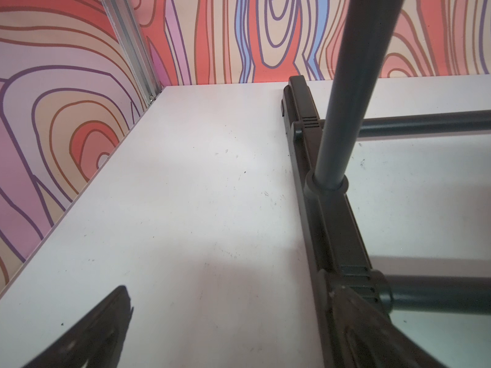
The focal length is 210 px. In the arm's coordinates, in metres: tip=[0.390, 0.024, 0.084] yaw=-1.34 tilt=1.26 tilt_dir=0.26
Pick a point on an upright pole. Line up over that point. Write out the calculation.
Upright pole: pixel (347, 95)
Going straight down, the gripper lands at: (239, 334)
Gap right in the image: about 0.068 m
Gap up in the image: about 0.075 m
Image right, in the arm's axes = (cos(yaw), sin(yaw)) = (cos(-1.34), sin(-1.34)) = (0.229, -0.973)
Image up, in the arm's axes = (-sin(yaw), cos(yaw)) = (0.973, 0.229)
Move = gap right * image right + gap up * image up = 0.068 * (0.229, -0.973) + 0.075 * (0.973, 0.229) = (0.089, -0.049) m
Target = tip + move = (0.390, 0.024) + (0.089, -0.049) = (0.479, -0.025) m
Length of the move = sqrt(0.089^2 + (-0.049)^2) = 0.102 m
Lined up before the move (within 0.02 m)? 0.102 >= 0.02, so no
